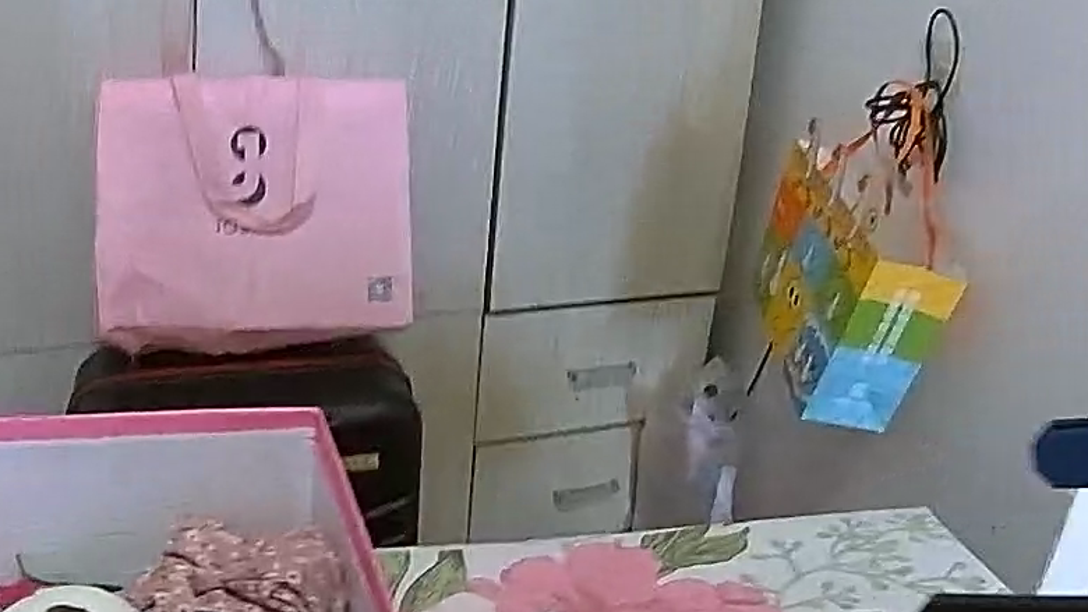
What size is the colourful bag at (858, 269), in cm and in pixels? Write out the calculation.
Real size ≈ 30.4 cm
Edges: (844, 144), (878, 430)
Size in the image = √((878 - 844)² + (430 - 144)²) = 288 px
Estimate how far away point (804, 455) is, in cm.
126.5
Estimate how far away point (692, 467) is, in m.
1.38
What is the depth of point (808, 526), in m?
0.63
